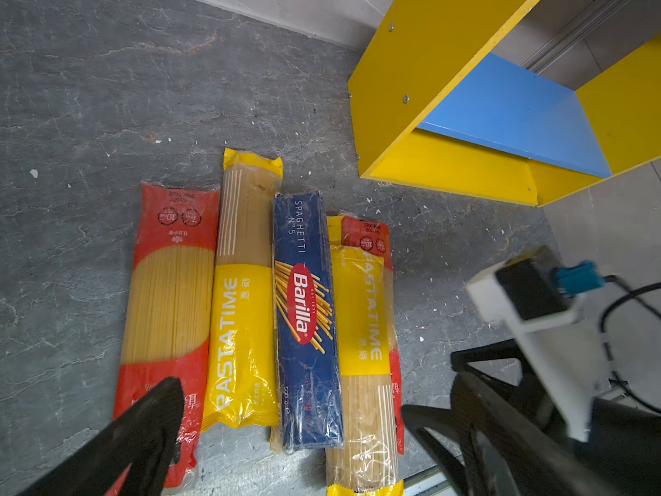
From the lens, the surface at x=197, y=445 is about 29.2 centimetres away.
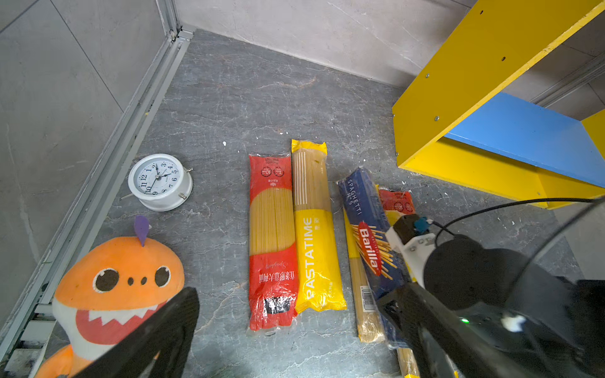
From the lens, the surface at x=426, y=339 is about 8.2 centimetres away.
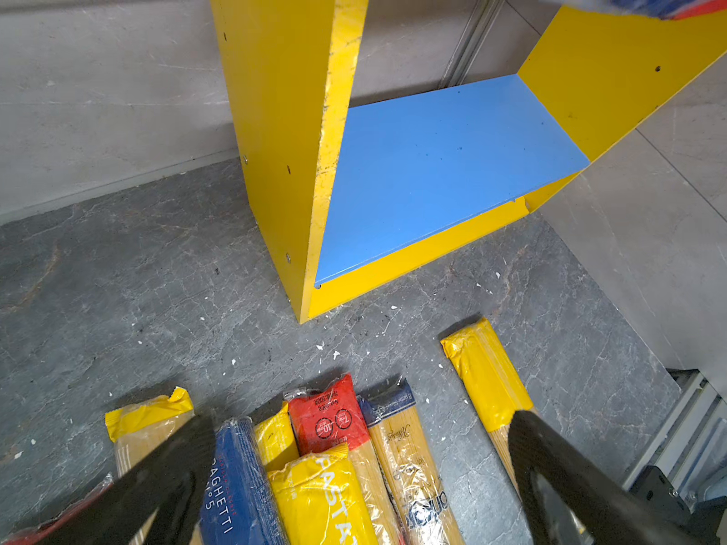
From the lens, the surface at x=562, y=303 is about 55.1 centimetres away.
